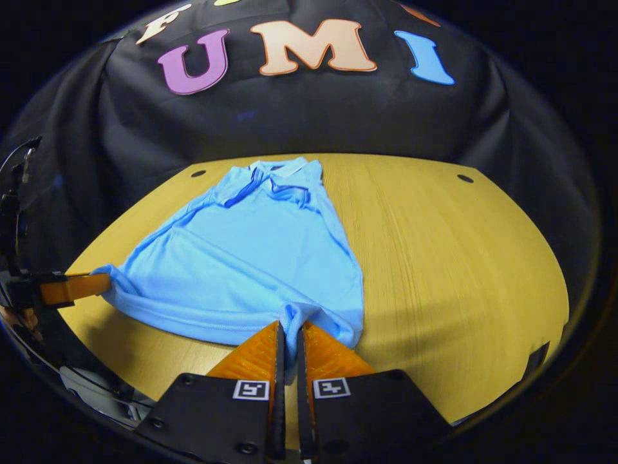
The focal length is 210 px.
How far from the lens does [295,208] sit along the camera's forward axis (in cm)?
35.5

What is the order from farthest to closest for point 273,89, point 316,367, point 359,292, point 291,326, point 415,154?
point 415,154 > point 273,89 > point 359,292 > point 291,326 > point 316,367

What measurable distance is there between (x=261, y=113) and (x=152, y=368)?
0.734 m

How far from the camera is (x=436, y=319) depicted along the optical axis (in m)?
0.166

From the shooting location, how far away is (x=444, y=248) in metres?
0.250

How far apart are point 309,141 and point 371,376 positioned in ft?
2.246

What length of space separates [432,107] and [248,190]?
26.22 inches

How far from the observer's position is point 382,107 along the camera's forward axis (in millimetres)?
511

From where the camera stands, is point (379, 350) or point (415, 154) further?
point (415, 154)

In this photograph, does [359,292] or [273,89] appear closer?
[359,292]

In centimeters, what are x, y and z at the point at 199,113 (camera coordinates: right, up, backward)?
(-36.1, 47.3, -52.7)

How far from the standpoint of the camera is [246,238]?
29.1cm

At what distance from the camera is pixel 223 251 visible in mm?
258

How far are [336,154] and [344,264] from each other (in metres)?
0.518

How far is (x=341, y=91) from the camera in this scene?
1.602 feet

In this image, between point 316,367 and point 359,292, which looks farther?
point 359,292

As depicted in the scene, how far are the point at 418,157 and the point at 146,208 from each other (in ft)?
2.831

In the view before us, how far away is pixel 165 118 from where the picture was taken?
1.607ft

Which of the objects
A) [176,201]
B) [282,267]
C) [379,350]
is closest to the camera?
[379,350]

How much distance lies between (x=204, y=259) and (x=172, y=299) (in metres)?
0.078

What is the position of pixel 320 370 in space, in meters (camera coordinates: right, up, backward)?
(0.007, -0.075, -0.078)

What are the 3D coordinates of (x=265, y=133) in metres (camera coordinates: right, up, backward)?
(-0.135, 0.369, -0.601)

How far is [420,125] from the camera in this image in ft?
1.739
